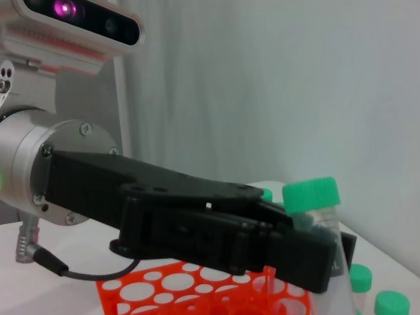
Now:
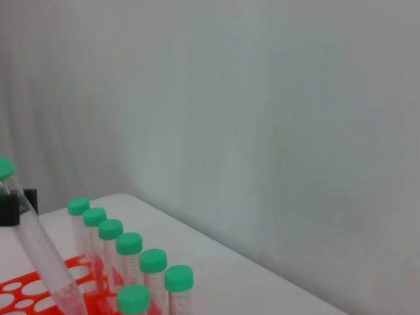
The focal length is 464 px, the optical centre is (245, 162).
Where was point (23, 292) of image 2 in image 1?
[202, 275]
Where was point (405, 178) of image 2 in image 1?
out of view
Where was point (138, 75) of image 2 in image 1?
[319, 64]
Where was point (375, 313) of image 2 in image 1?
out of view
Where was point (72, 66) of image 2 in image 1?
[245, 48]
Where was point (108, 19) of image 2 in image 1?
[295, 2]
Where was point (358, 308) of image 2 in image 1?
out of view
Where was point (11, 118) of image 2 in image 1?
[172, 91]
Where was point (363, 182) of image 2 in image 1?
out of view
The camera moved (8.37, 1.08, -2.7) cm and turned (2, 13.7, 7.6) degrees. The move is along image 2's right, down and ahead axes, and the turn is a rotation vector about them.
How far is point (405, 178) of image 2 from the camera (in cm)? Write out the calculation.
Match in image 1: out of view, so can't triangulate
Depth ≈ 40.3 cm
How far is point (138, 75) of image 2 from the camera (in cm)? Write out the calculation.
Match in image 1: (319, 64)
Lens distortion: small
With the camera's turn undone = (319, 64) rotated by (-2, -13.7, -7.6) degrees = (195, 80)
Parallax in x = 195 - 138 = 57 px
Pixels from centre = 195 - 245 = -50 px
Depth = (focal length × move right - pixels from centre × move ahead) / parallax = (464 × 8.37 - (-50) × (-2.7)) / 57 = (3883.68 - 135) / 57 = 3748.68 / 57 = 65.8 cm
